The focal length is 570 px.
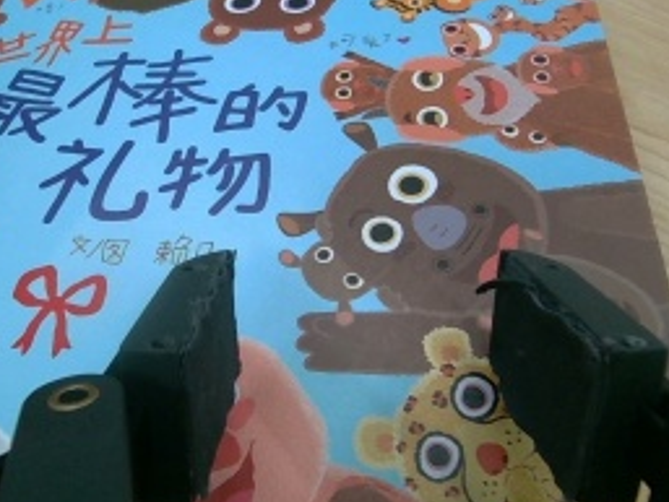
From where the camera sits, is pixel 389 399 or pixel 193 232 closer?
pixel 389 399

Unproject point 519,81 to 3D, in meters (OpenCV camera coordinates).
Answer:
(0.049, -0.045, 0.153)

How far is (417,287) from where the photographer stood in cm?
12.2

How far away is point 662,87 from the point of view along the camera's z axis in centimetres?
17.7

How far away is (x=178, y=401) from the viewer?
67 mm

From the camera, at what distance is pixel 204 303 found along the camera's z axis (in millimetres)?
78

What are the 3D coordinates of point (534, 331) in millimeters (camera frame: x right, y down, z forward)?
(29, 12, 81)

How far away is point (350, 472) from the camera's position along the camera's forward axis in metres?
0.10

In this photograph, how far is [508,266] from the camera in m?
0.09

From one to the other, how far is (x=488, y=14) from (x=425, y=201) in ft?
0.24

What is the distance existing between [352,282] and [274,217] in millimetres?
26

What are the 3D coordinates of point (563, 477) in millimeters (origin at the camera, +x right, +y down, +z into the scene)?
(30, 30, 75)

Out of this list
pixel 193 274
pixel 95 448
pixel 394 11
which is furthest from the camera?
pixel 394 11

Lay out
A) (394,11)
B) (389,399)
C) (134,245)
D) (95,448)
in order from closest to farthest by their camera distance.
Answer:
(95,448), (389,399), (134,245), (394,11)

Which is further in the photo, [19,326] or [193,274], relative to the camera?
[19,326]

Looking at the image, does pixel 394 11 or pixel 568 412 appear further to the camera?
pixel 394 11

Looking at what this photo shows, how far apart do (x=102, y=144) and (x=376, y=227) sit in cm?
8.0

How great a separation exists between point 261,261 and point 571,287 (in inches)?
2.73

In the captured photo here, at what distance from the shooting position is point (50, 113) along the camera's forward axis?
0.16 meters

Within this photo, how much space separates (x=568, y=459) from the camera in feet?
0.24

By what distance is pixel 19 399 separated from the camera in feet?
0.38

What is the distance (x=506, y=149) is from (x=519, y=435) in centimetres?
7.0

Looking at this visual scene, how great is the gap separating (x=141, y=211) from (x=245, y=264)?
32mm
